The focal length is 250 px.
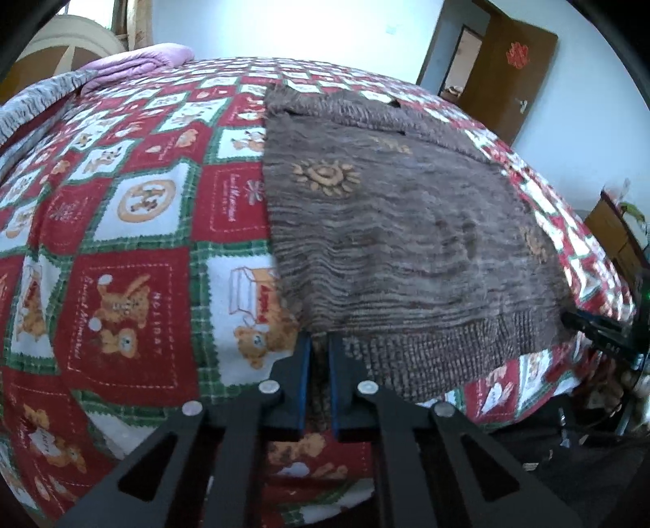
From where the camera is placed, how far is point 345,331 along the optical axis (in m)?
0.13

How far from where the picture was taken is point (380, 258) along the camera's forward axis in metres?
0.16

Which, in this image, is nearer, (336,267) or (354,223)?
(336,267)

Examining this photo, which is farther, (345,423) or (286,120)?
(286,120)

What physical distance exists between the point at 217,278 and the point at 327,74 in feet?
2.79

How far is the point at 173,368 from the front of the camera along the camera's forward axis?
0.345 feet

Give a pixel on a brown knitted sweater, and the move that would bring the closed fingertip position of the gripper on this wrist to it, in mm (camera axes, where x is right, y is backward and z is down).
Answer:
[398, 236], offset (58, -40, -64)

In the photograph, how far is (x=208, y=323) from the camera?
121 millimetres

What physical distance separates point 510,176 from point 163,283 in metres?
0.60

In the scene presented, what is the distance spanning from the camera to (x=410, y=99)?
1.925 ft

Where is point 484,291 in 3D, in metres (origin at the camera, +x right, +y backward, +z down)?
(0.132, -0.164, 0.011)

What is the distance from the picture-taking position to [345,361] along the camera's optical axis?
9.0 cm

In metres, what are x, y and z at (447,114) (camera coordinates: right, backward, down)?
(0.442, -0.627, -0.552)

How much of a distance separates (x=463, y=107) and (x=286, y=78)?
2924 millimetres

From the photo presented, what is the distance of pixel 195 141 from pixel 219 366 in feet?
0.72

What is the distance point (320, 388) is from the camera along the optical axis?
0.11 meters

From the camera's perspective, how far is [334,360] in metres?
0.09

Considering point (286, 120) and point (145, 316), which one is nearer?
point (145, 316)

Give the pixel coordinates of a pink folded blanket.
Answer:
(138, 61)

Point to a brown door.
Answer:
(512, 69)
